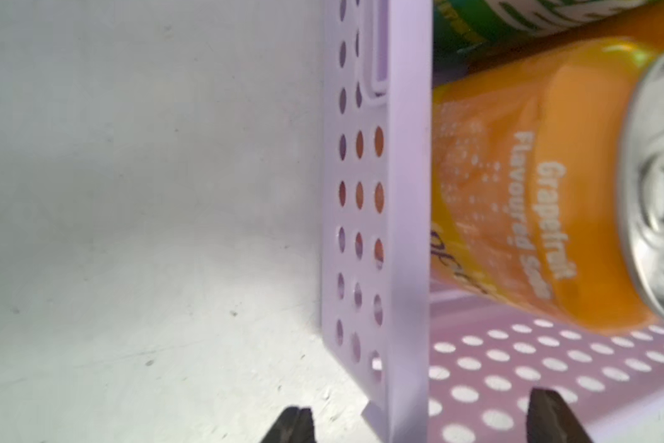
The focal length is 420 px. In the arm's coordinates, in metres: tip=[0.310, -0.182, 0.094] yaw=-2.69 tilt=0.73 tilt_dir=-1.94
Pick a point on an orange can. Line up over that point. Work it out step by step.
Orange can: pixel (592, 142)
Spot straight below the gripper: (396, 419)
Gap right in the picture ≈ 0.027 m
Gap up in the picture ≈ 0.057 m
Picture right, in the arm's axes = (cos(yaw), sin(yaw)) = (cos(-2.69), sin(-2.69)) = (-0.900, -0.436)
Picture up, in the arm's axes = (-sin(yaw), cos(yaw)) = (0.436, -0.900)
Move = gap right × picture right + gap up × picture up = 0.027 × (-0.900, -0.436) + 0.057 × (0.436, -0.900) = (0.001, -0.063) m
Target = tip + move = (0.310, -0.182) + (0.001, -0.063) = (0.311, -0.245) m
Distance to move = √(0.001² + (-0.063)²) = 0.063 m
Lined up before moving (within 0.02 m)? 0.063 ≥ 0.02, so no
